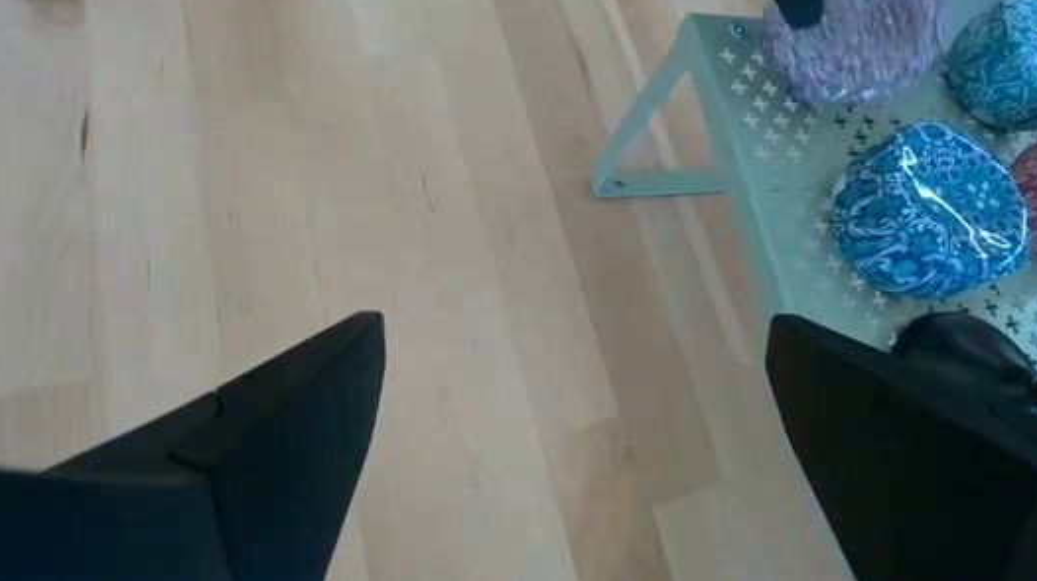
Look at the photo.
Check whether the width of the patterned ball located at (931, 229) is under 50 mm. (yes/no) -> no
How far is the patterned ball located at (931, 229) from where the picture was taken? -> 214 mm
